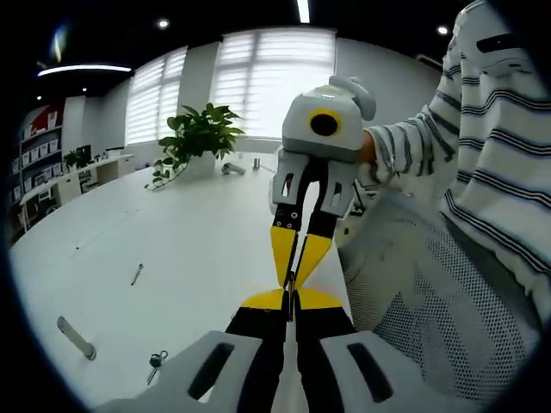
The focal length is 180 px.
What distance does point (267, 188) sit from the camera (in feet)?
2.340

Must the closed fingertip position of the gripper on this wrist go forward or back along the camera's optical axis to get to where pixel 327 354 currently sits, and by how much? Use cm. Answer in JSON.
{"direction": "back", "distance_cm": 6.9}

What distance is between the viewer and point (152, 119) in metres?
2.357

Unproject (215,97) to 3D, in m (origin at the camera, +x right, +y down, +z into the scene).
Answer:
(-1.047, -1.637, 2.137)

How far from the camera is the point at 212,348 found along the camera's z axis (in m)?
0.047

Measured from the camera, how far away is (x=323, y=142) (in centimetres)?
15.2

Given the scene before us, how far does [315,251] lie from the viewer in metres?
0.138

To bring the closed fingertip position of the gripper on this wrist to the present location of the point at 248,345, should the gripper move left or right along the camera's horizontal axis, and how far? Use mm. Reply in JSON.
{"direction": "left", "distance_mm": 18}

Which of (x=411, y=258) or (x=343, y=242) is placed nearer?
(x=411, y=258)

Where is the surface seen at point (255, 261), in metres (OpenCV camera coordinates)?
(-0.056, 0.088, 0.305)

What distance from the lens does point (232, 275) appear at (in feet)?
0.869

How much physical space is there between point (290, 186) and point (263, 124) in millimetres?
2383

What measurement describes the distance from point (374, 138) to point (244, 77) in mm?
2607

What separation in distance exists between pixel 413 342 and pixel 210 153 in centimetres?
89.4

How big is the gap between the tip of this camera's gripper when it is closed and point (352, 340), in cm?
6.7

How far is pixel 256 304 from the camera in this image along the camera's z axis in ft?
0.292

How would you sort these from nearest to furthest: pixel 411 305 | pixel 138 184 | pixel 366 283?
pixel 411 305 < pixel 366 283 < pixel 138 184

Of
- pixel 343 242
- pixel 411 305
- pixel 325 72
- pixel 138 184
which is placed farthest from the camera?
pixel 325 72

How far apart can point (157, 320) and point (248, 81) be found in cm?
271.0

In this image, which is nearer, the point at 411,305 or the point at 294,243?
the point at 294,243

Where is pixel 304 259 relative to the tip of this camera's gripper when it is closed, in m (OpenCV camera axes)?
(0.009, -0.021, 0.021)

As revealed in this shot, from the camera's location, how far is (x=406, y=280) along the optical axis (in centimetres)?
21.0

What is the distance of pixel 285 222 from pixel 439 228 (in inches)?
8.73

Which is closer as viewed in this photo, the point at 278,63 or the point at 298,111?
the point at 298,111

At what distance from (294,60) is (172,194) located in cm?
241.4

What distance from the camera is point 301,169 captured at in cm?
17.0

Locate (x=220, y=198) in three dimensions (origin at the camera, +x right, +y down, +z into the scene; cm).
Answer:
(-21.9, -3.9, 57.0)
